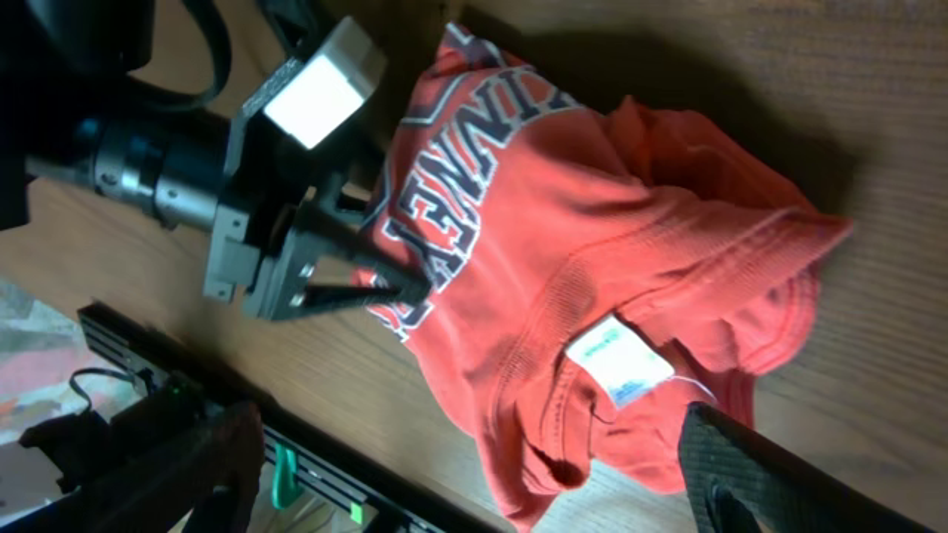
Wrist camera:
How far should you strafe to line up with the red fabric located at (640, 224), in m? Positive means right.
0.062
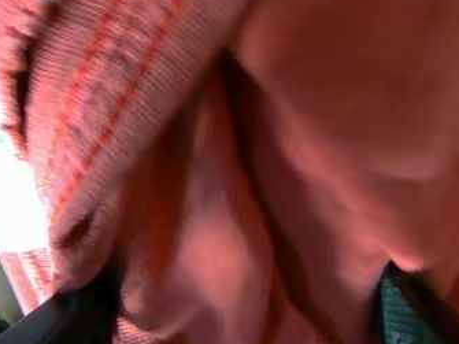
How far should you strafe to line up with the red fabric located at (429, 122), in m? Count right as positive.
0.035
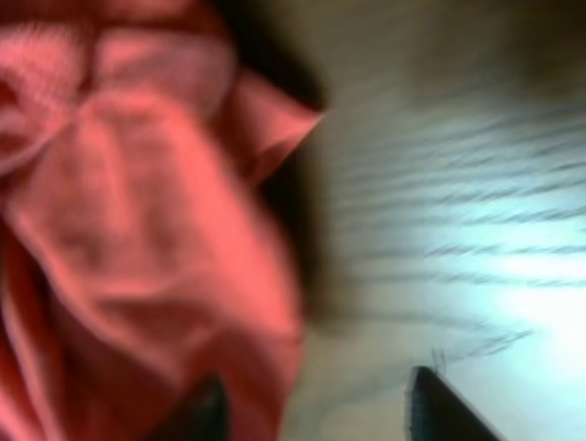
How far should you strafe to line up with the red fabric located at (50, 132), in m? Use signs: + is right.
-0.070
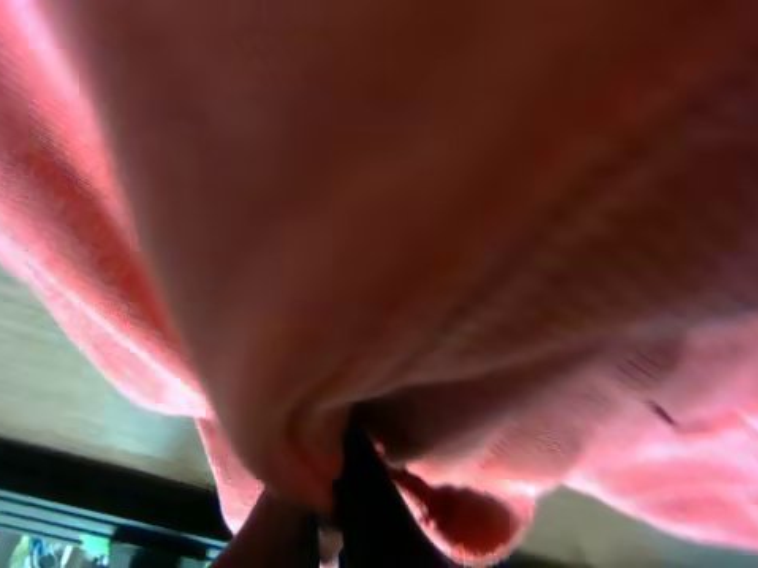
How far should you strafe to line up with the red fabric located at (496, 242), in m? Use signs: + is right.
0.028
